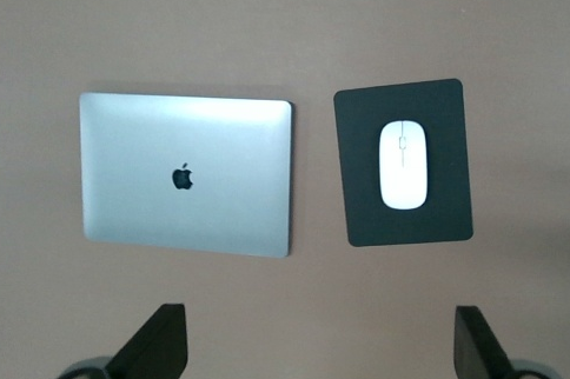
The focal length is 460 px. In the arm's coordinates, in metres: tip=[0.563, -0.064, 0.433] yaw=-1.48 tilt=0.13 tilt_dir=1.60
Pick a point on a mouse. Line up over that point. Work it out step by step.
Mouse: pixel (404, 174)
Where the gripper would land: (382, 179)
Gap right in the image: about 0.028 m
Gap up in the image: about 0.007 m
Image right, in the arm's axes = (cos(yaw), sin(yaw)) = (cos(-1.48), sin(-1.48)) = (0.091, -0.996)
Image up, in the arm's axes = (-sin(yaw), cos(yaw)) = (0.996, 0.091)
Move = gap right * image right + gap up * image up = 0.028 * (0.091, -0.996) + 0.007 * (0.996, 0.091) = (0.010, -0.027) m
Target = tip + move = (0.563, -0.064) + (0.010, -0.027) = (0.573, -0.091) m
Distance to move = sqrt(0.010^2 + (-0.027)^2) = 0.029 m
Lined up to begin with (within 0.02 m)? 0.029 >= 0.02, so no
